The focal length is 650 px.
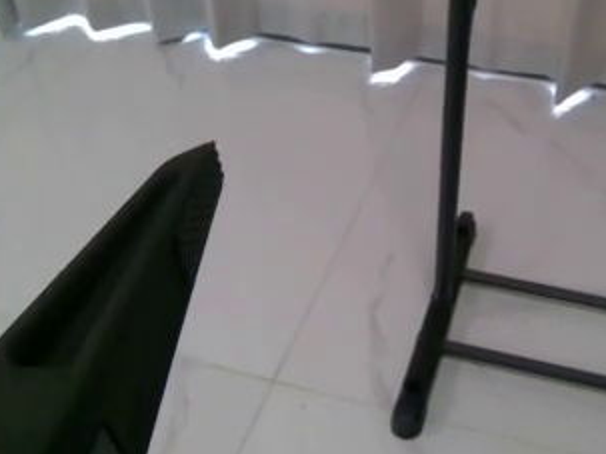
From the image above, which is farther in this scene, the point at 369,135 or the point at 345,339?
the point at 369,135

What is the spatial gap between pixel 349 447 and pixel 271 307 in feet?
0.85

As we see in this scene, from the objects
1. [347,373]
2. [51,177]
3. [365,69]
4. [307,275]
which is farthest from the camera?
[365,69]

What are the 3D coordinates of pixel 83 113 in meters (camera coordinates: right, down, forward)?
(-0.448, -0.241, 1.438)

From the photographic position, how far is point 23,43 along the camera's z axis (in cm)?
167.1

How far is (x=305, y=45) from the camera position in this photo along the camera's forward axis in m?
1.58

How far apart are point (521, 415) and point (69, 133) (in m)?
1.02

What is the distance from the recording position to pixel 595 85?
134.5 cm

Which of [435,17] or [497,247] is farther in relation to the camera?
[435,17]

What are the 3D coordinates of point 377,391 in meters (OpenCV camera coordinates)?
(0.104, 0.222, 0.896)

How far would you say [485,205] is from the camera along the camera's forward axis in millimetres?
1143

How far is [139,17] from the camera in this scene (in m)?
1.65

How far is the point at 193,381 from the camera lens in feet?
3.09

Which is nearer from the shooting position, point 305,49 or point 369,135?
point 369,135

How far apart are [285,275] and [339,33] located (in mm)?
704

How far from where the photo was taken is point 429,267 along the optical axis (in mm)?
1047

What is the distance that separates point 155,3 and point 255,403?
1.03 m

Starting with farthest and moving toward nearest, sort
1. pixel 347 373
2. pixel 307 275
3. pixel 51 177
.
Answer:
pixel 51 177
pixel 307 275
pixel 347 373

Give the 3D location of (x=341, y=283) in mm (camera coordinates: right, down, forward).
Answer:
(65, 88, 1042)

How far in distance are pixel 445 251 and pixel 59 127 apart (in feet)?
2.96

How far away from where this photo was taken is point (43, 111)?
4.765ft

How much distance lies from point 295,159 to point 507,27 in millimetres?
546

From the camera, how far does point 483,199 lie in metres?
1.15
